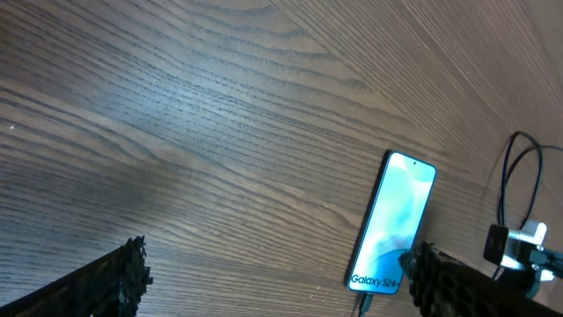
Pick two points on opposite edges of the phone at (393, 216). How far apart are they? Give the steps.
True size ≈ 15.8 cm
Endpoints: (369, 291), (413, 157)
Apparent size = √((413 − 369)² + (291 − 157)²) = 141 px
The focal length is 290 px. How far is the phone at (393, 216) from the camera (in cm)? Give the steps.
Distance from the camera = focal length × true size / apparent size = 290 × 15.8 / 141 = 32.5 cm
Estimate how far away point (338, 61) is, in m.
0.252
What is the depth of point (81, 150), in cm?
16.6
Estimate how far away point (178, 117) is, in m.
0.190
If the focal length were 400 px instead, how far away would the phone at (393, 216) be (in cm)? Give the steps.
Distance from the camera = focal length × true size / apparent size = 400 × 15.8 / 141 = 44.8 cm
